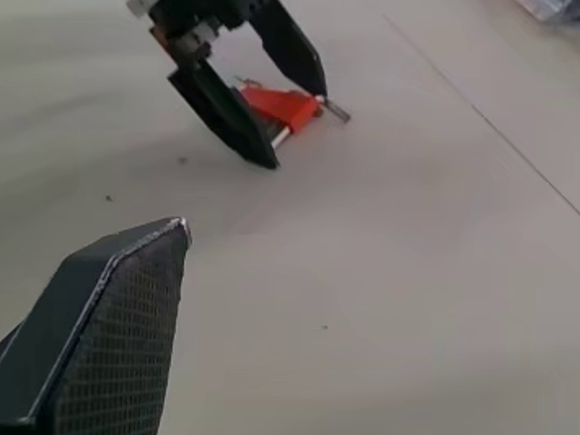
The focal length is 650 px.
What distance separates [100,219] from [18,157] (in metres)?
0.067

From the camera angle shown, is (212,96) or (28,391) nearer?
(28,391)

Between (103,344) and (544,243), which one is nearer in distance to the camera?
(103,344)

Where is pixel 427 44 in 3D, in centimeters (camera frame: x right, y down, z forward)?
(11.0, -13.8, 50.7)

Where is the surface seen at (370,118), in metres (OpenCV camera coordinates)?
(0.052, -0.063, 0.410)

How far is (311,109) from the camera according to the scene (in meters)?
0.396

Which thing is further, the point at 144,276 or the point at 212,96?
the point at 212,96

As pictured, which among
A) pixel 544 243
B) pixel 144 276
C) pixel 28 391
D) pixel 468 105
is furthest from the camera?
pixel 468 105

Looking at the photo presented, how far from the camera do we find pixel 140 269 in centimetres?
8.2

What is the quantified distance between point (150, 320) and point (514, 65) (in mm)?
472

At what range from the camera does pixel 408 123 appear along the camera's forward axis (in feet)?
1.350

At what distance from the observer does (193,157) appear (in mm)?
359

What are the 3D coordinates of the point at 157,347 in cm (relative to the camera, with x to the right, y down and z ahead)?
(-1.7, 1.7, 8.6)

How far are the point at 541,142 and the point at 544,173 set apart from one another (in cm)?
3.5

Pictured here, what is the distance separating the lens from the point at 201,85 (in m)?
0.336

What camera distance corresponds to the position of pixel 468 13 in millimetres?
564

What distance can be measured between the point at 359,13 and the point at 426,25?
57 mm

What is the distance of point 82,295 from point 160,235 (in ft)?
0.067

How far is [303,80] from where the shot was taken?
401 mm

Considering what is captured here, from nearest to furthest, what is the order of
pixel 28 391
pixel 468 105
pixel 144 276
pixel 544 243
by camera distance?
pixel 28 391, pixel 144 276, pixel 544 243, pixel 468 105

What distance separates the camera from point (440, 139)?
1.313 ft

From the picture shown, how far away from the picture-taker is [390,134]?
0.399 m
